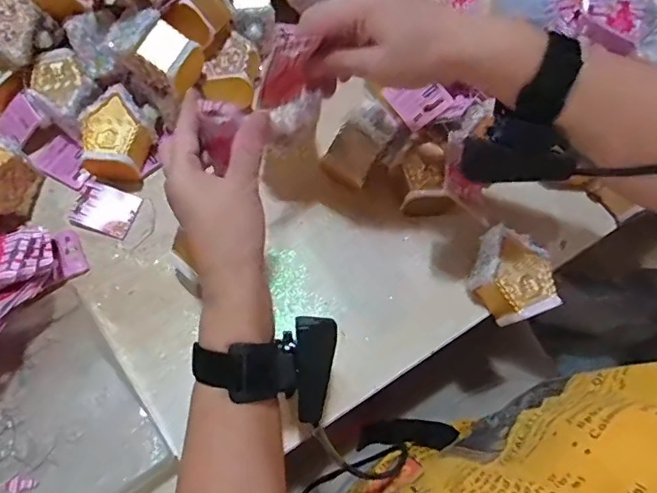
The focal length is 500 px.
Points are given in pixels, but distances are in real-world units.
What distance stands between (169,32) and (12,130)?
199 millimetres

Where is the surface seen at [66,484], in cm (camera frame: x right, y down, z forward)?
(-21.4, 19.5, 39.5)

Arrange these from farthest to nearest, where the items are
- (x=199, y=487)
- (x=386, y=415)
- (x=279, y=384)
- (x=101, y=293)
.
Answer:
(x=386, y=415)
(x=101, y=293)
(x=279, y=384)
(x=199, y=487)

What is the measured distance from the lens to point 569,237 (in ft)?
1.685

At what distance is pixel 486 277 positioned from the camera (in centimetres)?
44.9

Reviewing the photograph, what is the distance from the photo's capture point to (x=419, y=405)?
2.052 feet

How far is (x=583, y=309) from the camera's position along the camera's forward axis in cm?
125.2

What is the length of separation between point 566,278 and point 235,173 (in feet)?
3.800

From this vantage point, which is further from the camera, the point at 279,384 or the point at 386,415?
the point at 386,415

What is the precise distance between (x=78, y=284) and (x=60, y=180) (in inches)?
4.47

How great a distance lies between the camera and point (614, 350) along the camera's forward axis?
121.1 cm

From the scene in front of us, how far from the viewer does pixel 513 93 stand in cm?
34.2

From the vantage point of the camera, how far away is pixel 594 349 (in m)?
1.216

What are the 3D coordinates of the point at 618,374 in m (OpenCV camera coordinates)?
(0.199, 0.088, 0.359)

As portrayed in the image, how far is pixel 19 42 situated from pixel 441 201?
428mm

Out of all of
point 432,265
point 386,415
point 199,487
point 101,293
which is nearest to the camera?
point 199,487

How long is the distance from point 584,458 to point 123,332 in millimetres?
365

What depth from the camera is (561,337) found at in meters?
1.231

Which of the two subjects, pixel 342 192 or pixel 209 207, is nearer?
pixel 209 207

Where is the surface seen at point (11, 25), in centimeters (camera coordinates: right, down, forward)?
(-30.1, -20.9, 45.4)

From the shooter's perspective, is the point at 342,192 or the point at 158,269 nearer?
the point at 158,269

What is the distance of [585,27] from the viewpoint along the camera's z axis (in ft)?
1.695

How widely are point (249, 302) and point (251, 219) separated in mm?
54
